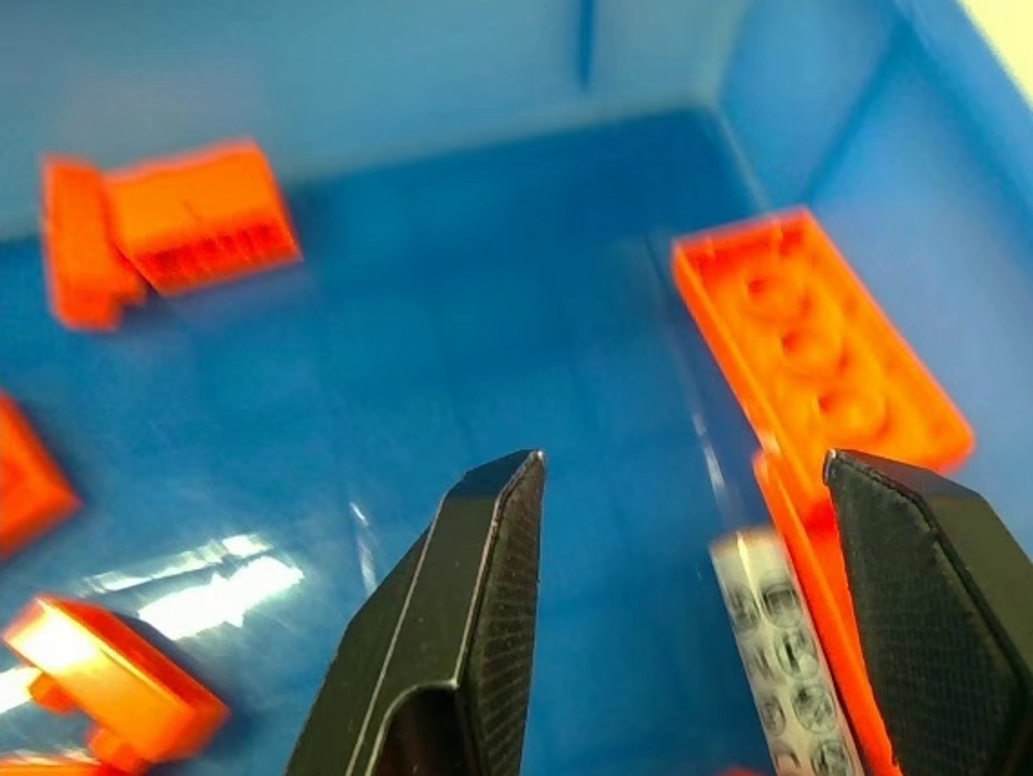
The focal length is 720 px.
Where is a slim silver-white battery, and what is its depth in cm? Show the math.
Pixel: (800, 709)
Endpoints: (753, 691), (827, 667)
Size in the image = √((827 - 753)² + (691 - 667)²) = 78 px
Actual size ≈ 1.4 cm
Depth = focal length × actual size / size in the image = 720 × 1.4 / 78 = 12.9 cm
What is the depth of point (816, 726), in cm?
12.5
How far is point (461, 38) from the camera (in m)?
0.16
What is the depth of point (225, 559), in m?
0.14
